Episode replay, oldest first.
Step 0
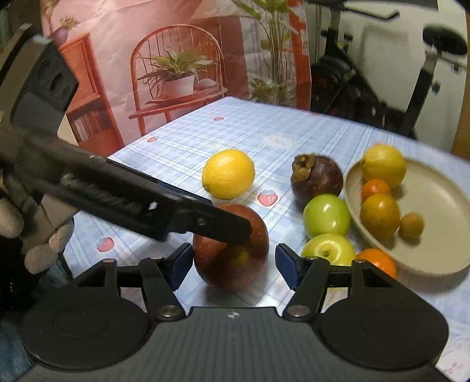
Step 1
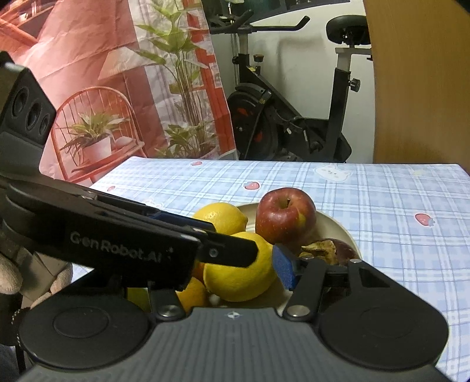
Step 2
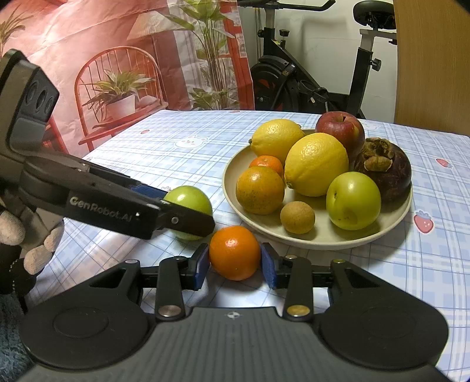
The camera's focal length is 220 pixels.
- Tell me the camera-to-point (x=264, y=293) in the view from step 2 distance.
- 14.0 centimeters
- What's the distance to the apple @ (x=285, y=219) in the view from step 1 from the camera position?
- 18.3 centimeters
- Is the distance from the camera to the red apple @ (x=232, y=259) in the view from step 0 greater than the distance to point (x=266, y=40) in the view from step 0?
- no
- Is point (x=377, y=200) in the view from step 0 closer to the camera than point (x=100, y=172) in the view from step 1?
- yes
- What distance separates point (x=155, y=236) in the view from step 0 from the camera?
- 9.3 centimeters
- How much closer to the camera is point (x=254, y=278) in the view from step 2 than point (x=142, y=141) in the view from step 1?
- 79.4 centimeters
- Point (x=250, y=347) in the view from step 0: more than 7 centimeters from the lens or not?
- no
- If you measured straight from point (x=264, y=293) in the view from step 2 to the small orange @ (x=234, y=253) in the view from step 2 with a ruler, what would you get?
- 4.4 centimeters
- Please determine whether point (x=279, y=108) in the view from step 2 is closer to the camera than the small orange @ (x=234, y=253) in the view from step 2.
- no
